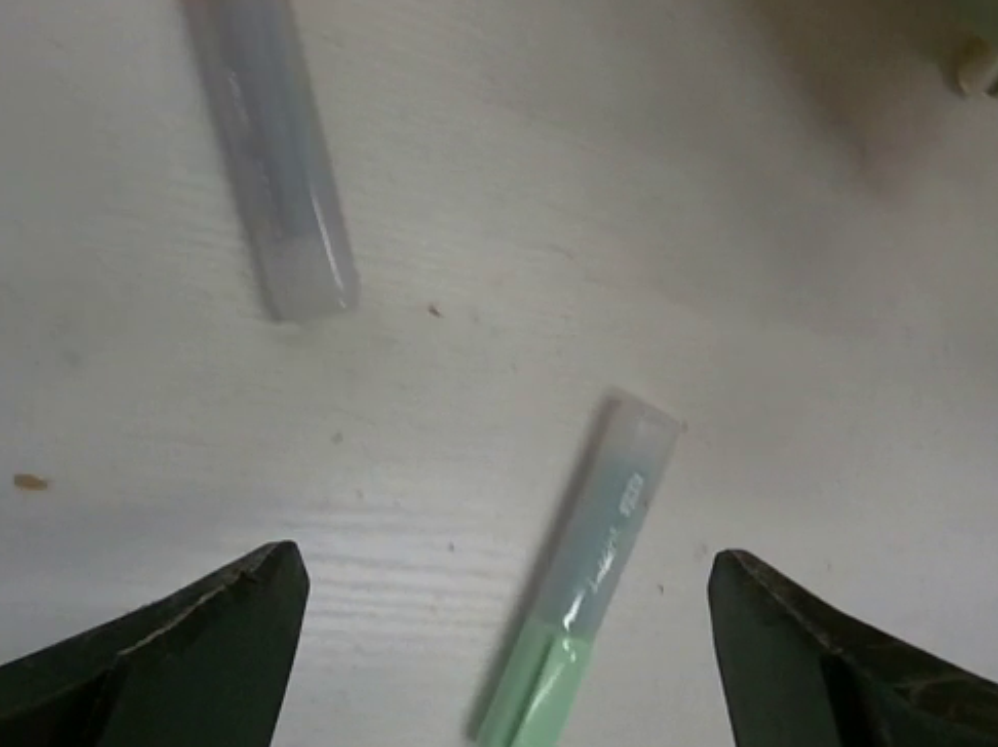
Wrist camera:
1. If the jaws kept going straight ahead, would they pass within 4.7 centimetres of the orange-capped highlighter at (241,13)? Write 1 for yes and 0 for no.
0
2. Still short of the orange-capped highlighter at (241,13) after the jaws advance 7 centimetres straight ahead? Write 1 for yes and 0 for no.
1
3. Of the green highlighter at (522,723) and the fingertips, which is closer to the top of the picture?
the fingertips
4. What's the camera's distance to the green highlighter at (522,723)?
approximately 24 centimetres
